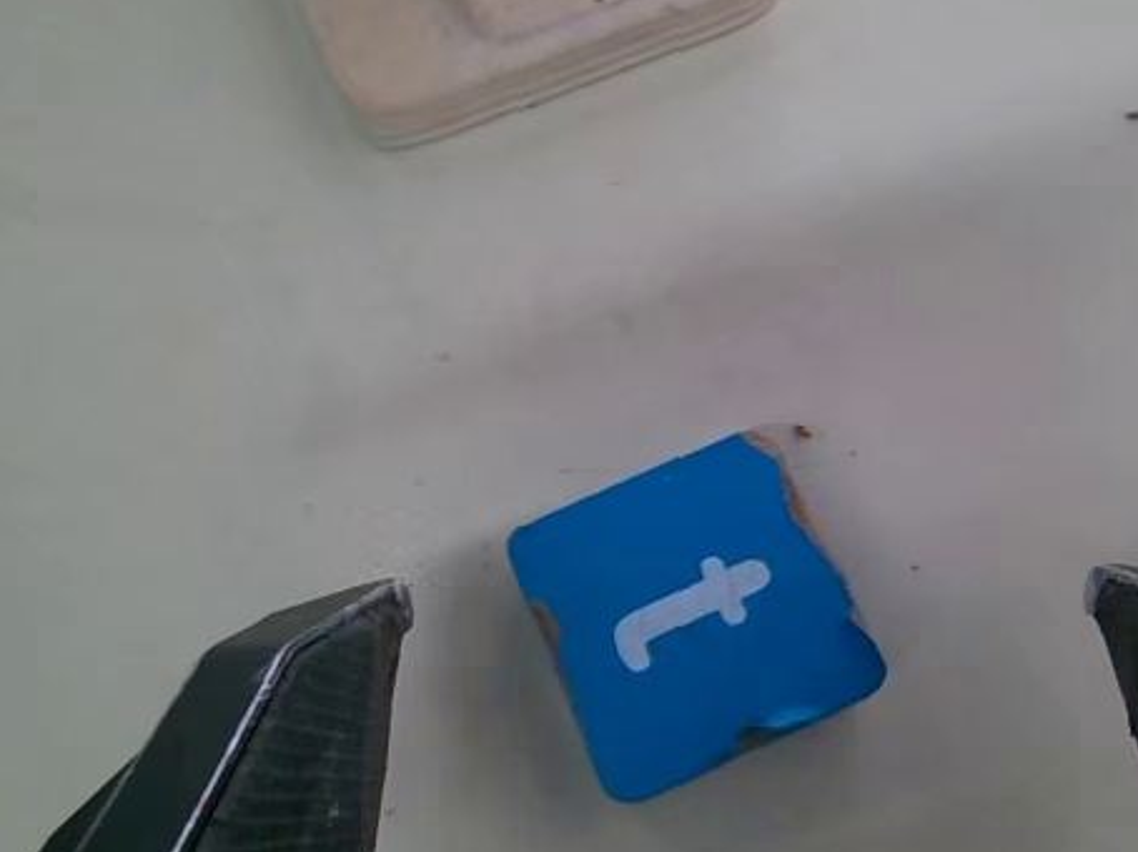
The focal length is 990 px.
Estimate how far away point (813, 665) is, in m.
0.109
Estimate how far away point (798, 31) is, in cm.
15.1
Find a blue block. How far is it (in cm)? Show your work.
Pixel: (688, 597)
Edges: (632, 480), (751, 742)
Size in the image = sqrt((751 - 632)^2 + (742 - 480)^2) = 288 px
True size ≈ 3.3 cm
Depth = focal length * true size / size in the image = 990 * 3.3 / 288 = 11.3 cm
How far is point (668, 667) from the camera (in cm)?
11.0
